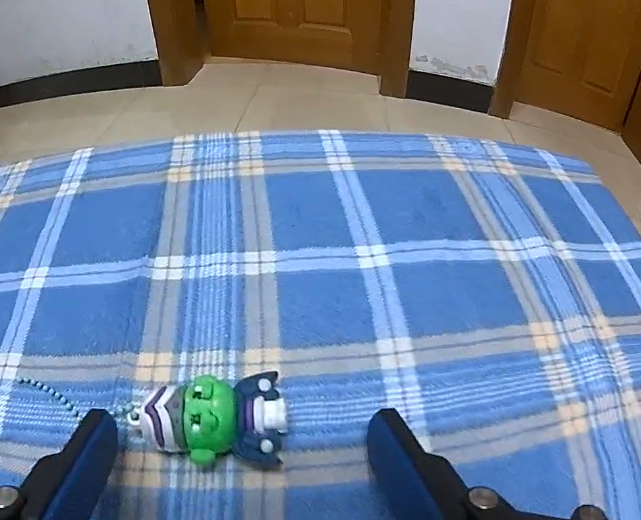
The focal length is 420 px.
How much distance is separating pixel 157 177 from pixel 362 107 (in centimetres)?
137.4

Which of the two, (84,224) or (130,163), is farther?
(130,163)

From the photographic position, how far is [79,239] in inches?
6.87

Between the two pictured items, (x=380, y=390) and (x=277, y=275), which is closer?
(x=380, y=390)

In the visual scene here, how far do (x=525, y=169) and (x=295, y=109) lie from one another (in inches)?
51.19

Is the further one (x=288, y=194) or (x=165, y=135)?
(x=165, y=135)

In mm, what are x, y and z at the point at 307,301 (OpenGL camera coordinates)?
(-5, -16, -157)

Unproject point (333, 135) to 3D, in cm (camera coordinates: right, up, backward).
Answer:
(1.0, 7.4, -24.1)

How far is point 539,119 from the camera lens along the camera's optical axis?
158.4 centimetres

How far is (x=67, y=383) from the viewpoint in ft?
0.410

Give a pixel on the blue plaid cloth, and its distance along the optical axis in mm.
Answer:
[374,310], 156 mm

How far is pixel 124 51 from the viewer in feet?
4.773

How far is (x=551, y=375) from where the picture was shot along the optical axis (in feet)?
0.463

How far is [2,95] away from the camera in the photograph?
1534 mm

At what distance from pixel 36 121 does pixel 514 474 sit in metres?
1.967

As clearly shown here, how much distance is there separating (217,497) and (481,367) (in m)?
0.102

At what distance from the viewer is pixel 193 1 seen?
150.3cm

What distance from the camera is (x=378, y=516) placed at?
105 millimetres
